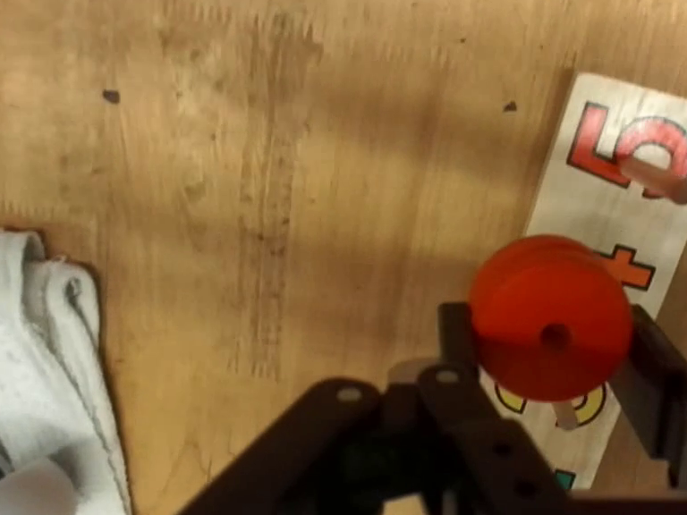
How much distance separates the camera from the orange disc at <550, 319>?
14.3 cm
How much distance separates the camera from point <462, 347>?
13.8 cm
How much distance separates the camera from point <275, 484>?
9.7 cm
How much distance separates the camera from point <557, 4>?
21.2 cm
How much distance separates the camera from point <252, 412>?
27.4 cm
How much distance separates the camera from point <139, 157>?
25.3 cm
